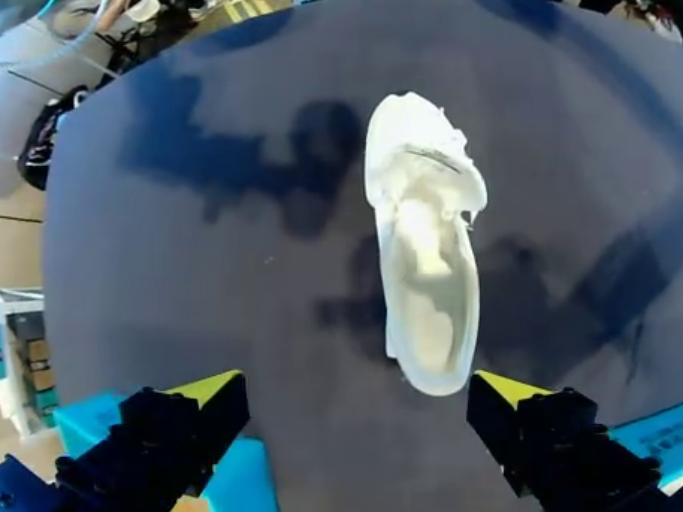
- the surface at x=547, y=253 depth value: 29.4 cm
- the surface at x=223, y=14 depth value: 135.7 cm
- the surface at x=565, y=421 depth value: 5.7 cm
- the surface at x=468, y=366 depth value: 22.0 cm
